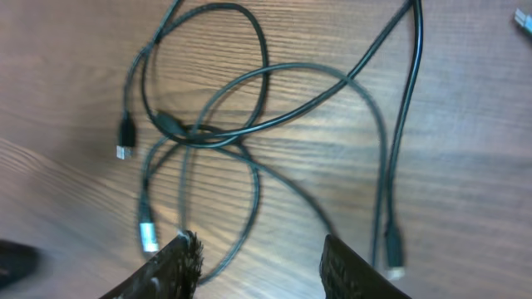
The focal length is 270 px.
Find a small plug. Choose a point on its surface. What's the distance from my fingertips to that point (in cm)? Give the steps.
Where the fingertips would meet: at (263, 247), depth: about 9.5 cm
Small plug: at (128, 129), depth: about 27.8 cm
Ahead = object depth - fingertip depth = 27.8 - 9.5 = 18.3 cm
Right of the fingertips: about -13.9 cm
Down from the fingertips: about -5.4 cm
Straight-line distance = sqrt(ahead^2 + right^2 + down^2) = sqrt(18.3^2 + (-13.9)^2 + (-5.4)^2) = 23.6 cm
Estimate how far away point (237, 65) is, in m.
0.23
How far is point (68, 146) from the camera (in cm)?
32.3
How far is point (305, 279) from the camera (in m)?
0.21
